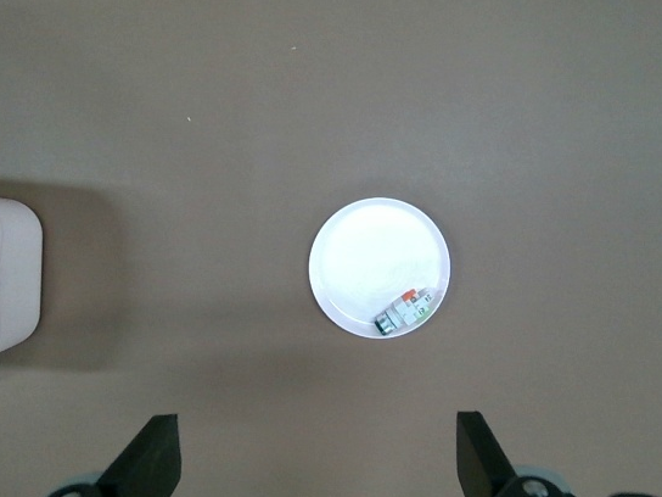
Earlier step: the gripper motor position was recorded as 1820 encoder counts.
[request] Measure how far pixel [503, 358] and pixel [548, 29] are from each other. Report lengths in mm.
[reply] 439 mm
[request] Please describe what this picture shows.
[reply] A round white plate holding a small white item with orange and green parts rests on a plain greyish-brown surface, with two dark gripper fingers at the bottom and part of a white object at the left edge.
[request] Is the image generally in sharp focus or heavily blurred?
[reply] Generally in sharp focus.
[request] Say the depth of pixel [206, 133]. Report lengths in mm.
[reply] 637 mm
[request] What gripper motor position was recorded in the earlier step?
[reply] 1820 encoder counts.
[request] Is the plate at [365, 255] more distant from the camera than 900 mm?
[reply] no
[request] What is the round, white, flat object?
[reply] It appears to be a plate.
